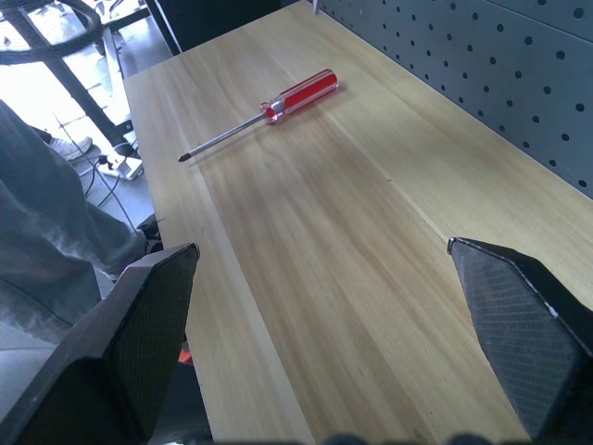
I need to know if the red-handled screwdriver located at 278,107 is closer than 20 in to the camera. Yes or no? yes
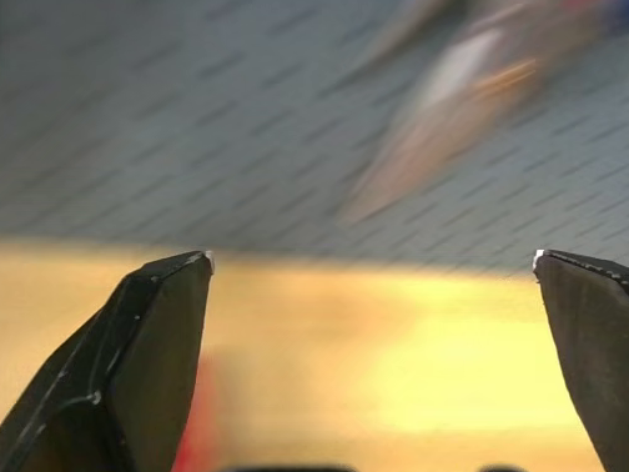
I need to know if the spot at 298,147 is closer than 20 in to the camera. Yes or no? yes
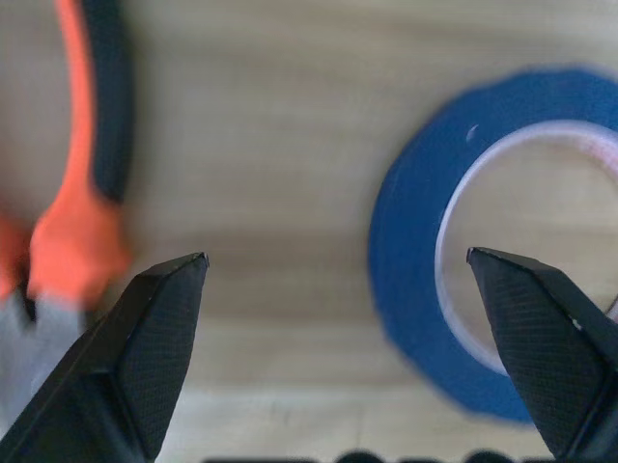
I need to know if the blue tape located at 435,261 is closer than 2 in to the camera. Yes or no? no
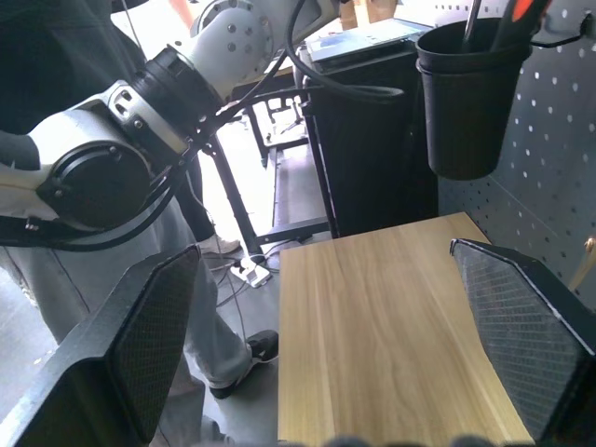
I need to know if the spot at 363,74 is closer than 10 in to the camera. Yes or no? no
